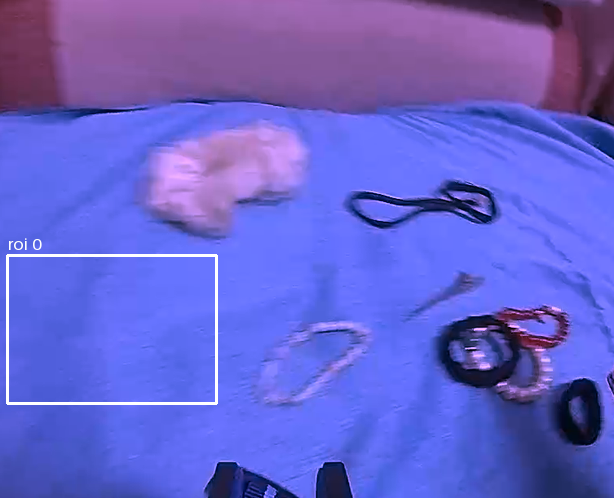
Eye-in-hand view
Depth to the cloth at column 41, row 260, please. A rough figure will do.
The cloth at column 41, row 260 sits about 31 centimetres away.
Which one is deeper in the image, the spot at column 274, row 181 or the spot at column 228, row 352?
The more distant is the spot at column 274, row 181.
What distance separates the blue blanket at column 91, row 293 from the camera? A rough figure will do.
30 centimetres or so.
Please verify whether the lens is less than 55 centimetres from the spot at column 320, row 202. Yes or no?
Yes
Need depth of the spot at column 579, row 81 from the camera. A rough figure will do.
It's about 67 centimetres away.
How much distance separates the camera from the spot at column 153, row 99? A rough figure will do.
Its depth is about 52 centimetres.
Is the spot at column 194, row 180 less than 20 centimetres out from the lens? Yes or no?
No
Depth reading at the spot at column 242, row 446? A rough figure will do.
24 centimetres, roughly.
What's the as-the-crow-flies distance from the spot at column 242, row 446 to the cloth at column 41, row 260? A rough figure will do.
The distance is about 19 centimetres.
